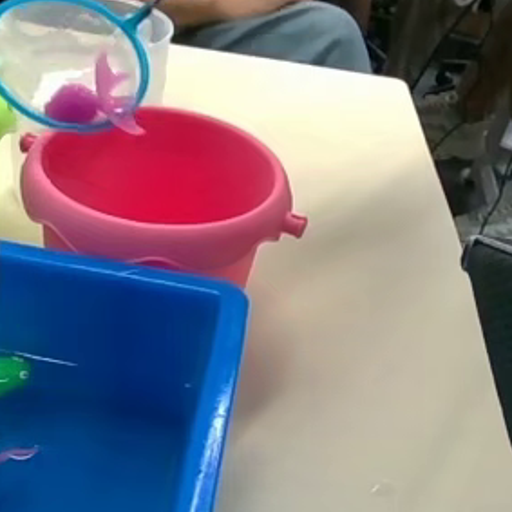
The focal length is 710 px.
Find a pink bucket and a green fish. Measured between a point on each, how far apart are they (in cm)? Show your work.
Pink bucket: pixel (190, 194), depth ≈ 35.3 cm
Green fish: pixel (6, 371), depth ≈ 28.3 cm
Difference across the image ≈ 10.8 cm
Depth difference = 35.3 - 28.3 = 7.0 cm
Total distance = √(difference across the image² + depth difference²) = √(10.8² + 7.0²) = 12.9 cm
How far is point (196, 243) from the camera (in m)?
0.28
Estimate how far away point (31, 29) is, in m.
0.36
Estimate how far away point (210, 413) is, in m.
0.22
